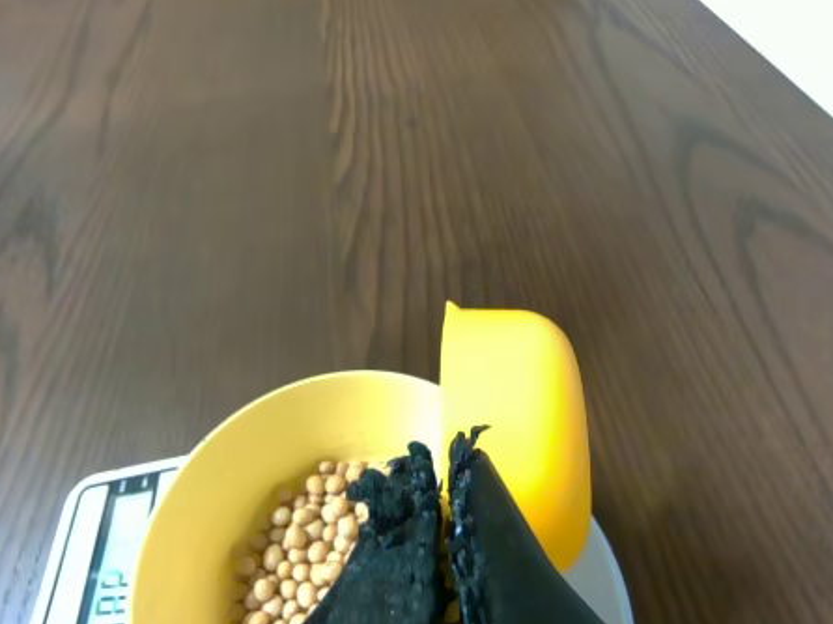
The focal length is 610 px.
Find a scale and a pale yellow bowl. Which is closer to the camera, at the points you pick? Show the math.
Scale: pixel (112, 501), depth ≈ 25.8 cm
Pale yellow bowl: pixel (348, 413), depth ≈ 21.8 cm
Compare the depths: 21.8 < 25.8
Closer to the camera: pale yellow bowl
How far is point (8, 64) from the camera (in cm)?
59.3
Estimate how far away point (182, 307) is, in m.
0.354
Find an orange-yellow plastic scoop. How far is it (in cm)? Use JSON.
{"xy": [510, 370], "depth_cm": 12.4}
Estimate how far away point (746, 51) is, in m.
0.493
